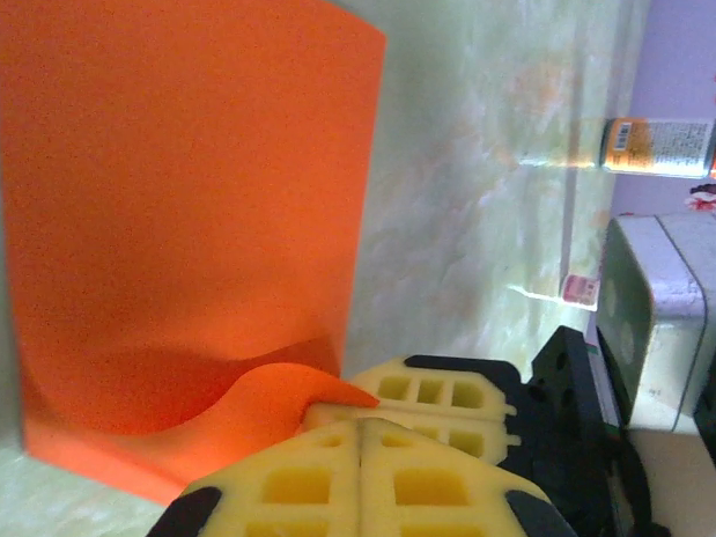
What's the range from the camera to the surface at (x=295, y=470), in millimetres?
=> 71
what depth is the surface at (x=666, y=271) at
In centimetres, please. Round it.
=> 10
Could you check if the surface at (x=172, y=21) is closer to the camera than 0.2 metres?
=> yes
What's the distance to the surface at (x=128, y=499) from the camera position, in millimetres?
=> 109
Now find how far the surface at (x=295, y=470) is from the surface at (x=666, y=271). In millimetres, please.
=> 85
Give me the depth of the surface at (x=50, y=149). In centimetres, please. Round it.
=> 8
